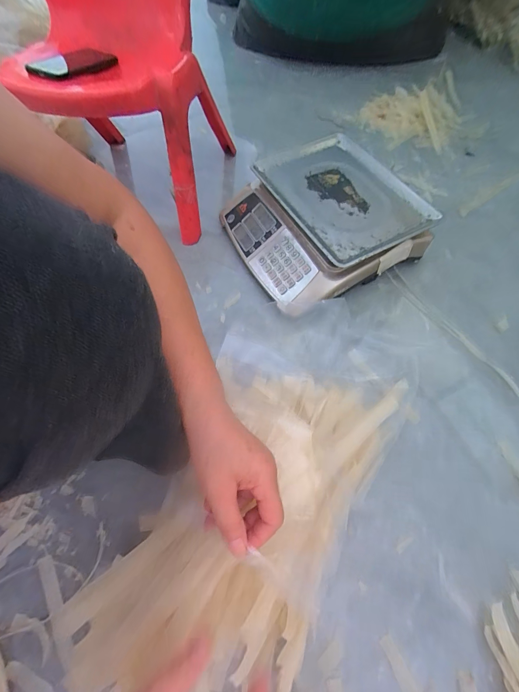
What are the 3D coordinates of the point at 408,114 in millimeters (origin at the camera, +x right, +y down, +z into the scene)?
(428, -665, 865)

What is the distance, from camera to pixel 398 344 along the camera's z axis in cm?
53.1

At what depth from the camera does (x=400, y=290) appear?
0.61 m

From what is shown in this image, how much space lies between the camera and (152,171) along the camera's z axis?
1.06 metres

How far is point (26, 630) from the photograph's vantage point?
397 millimetres

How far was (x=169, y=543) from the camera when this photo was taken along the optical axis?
1.004ft

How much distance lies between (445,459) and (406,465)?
0.205 feet

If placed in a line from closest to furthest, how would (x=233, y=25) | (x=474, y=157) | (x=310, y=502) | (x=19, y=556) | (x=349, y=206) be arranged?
(x=310, y=502) → (x=19, y=556) → (x=349, y=206) → (x=474, y=157) → (x=233, y=25)

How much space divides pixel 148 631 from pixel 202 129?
98.2 centimetres

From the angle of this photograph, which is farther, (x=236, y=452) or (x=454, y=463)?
(x=454, y=463)

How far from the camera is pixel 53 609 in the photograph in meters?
0.41

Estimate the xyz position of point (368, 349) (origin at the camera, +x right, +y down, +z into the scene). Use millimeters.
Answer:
(193, 7, 532)

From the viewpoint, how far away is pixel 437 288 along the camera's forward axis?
610mm

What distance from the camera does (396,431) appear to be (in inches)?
18.52

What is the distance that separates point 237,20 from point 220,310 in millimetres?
1251

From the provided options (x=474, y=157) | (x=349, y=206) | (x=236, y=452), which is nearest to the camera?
(x=236, y=452)

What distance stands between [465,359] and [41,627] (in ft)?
2.48

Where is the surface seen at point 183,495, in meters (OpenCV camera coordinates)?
(-0.089, 0.175, 0.351)

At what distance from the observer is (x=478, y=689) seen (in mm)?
359

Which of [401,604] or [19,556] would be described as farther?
[19,556]

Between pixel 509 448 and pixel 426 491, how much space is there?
155 millimetres

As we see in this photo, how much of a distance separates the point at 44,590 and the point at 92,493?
126mm

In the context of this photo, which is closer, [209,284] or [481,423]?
[481,423]
